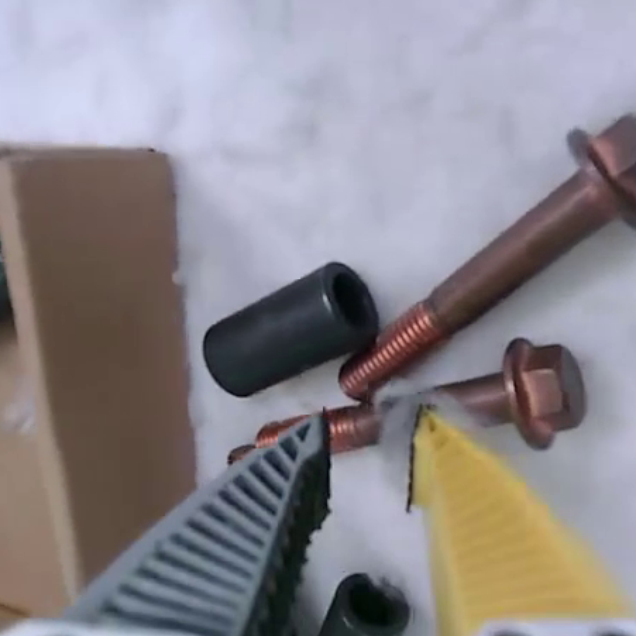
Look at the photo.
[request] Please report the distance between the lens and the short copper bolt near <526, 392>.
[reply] 12 cm or so.
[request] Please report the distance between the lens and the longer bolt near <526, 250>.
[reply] 11 cm or so.
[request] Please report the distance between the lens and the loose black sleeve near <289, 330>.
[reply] 13 cm or so.
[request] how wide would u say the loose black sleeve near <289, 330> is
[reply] Somewhere near 2 cm.
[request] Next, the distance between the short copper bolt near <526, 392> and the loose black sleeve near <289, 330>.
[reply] I'd say 5 cm.
